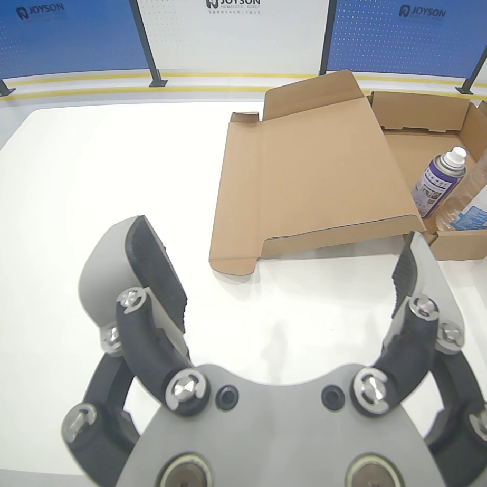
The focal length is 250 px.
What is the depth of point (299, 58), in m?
2.106
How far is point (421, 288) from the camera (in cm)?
9.0
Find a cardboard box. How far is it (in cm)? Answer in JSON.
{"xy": [309, 176], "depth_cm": 38.3}
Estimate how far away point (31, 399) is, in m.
0.232
